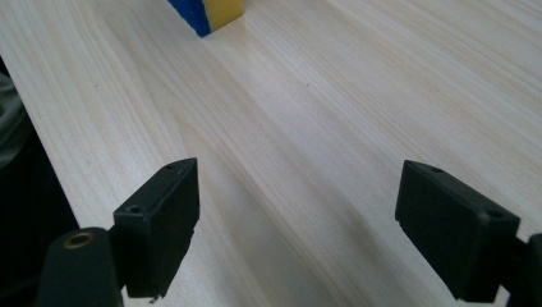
Input: Nearer to camera: the surface at 257,156, or the surface at 463,289?
Output: the surface at 463,289
Input: depth from camera for the surface at 223,160
Output: 0.143 m
Input: Which of these two is further from the camera: the surface at 229,132, the surface at 180,174?
Output: the surface at 229,132
Input: If I'm looking through this camera, how far away is the surface at 348,59?
Output: 0.161 m
Input: Find the distance between the surface at 307,15 and the camera.
Output: 0.174 m
Input: I want to know how far the surface at 229,132 is from the surface at 348,59.
Output: 0.081 m
Input: How much distance lies between the surface at 463,289 and the surface at 307,15, point to point?
Output: 0.162 m
Input: Distance between the surface at 180,174 and the surface at 223,160 please
Output: 0.061 m
